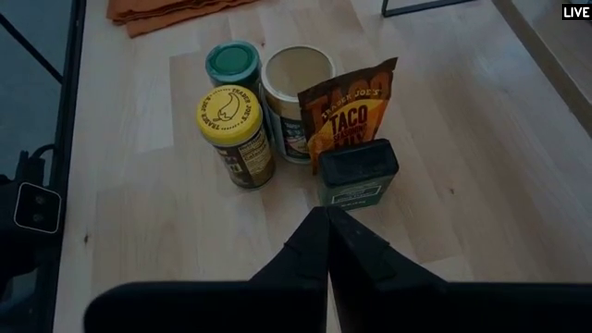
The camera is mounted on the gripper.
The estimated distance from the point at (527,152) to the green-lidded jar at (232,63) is 0.316 m.
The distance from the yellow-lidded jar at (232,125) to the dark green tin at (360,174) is 0.102 m.
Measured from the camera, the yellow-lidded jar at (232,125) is 0.218 m away.
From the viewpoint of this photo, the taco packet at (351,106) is 0.241 m away.
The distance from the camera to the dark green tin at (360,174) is 0.228 m.
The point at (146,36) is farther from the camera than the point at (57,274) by 0.128 m.
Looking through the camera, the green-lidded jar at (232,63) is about 0.244 m away.
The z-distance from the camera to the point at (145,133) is 0.350 m.
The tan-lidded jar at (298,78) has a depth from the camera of 0.233 m.
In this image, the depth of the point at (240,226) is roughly 0.299 m.
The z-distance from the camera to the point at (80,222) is 0.309 m.
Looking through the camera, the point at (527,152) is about 0.318 m away.
